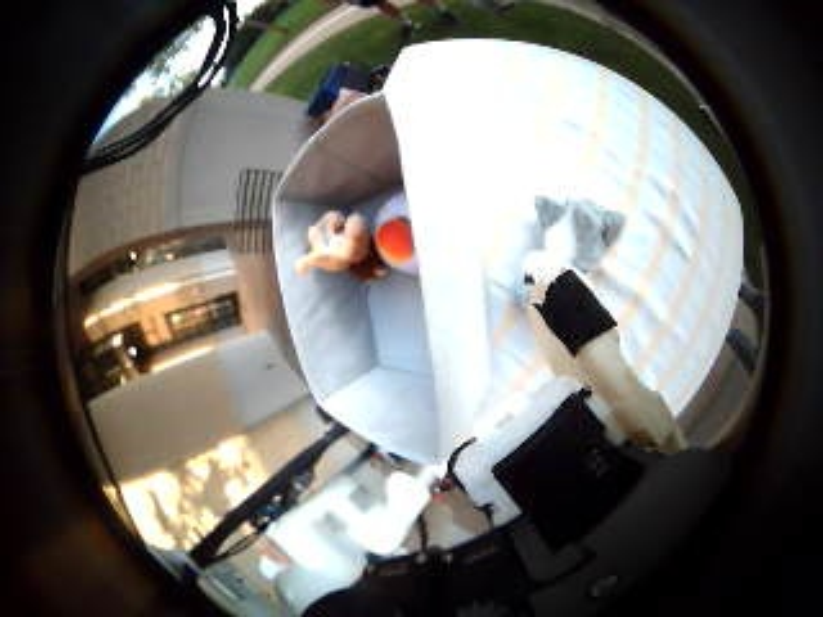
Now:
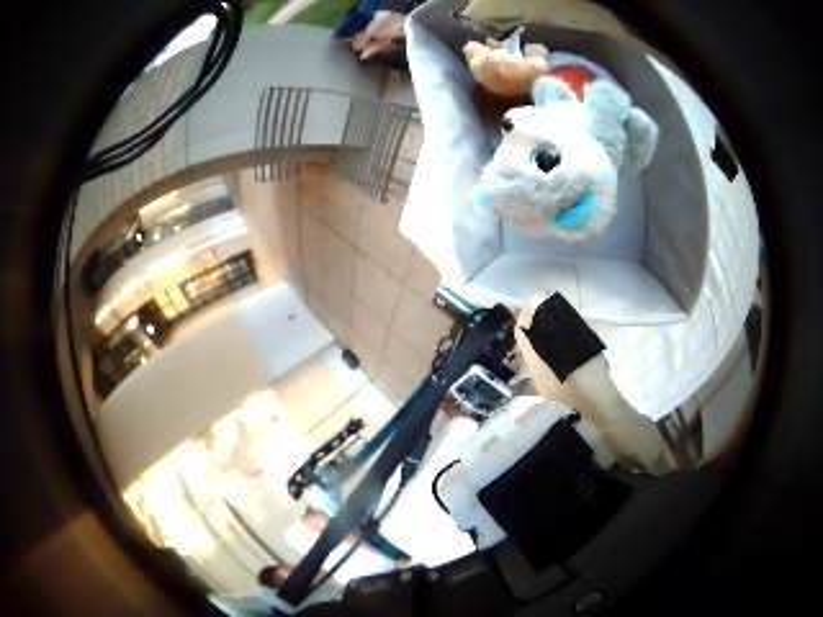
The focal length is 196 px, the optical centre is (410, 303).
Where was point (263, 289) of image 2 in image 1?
[245, 333]
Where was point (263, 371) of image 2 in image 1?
[238, 415]
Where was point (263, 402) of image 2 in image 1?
[237, 446]
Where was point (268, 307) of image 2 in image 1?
[248, 352]
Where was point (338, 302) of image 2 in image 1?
hidden
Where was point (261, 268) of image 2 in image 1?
[245, 312]
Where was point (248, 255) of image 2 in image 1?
[234, 297]
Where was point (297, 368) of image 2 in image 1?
[271, 418]
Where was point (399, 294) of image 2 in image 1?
hidden
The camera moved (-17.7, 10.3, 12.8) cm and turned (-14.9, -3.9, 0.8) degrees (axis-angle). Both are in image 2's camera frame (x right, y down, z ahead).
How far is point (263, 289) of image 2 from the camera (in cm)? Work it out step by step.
Same point in image 1: (245, 333)
Lens distortion: too large to triangulate
Depth ≈ 360.4 cm
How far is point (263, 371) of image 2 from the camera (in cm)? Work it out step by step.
Same point in image 1: (238, 415)
Lens distortion: too large to triangulate
Depth ≈ 260.2 cm
